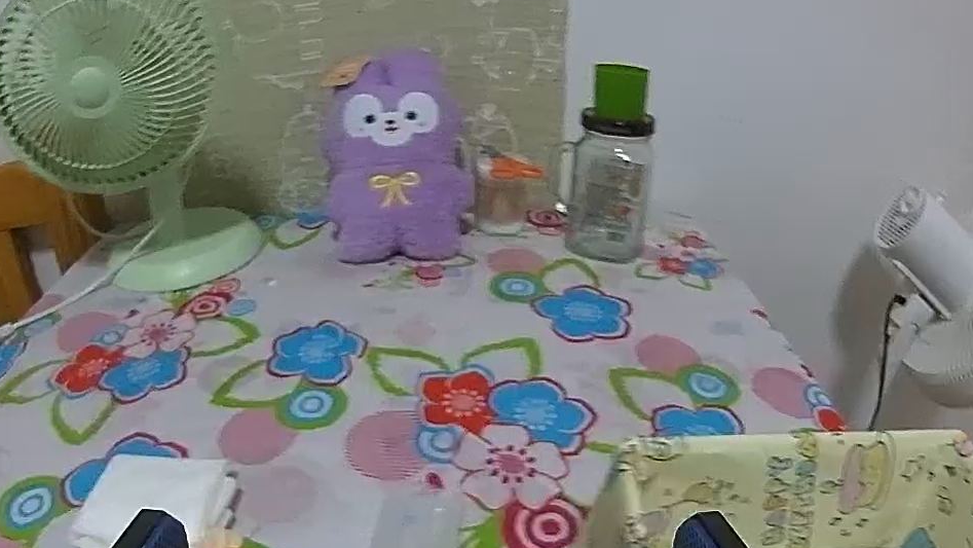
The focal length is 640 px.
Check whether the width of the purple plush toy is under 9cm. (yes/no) no
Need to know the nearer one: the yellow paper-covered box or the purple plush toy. yellow paper-covered box
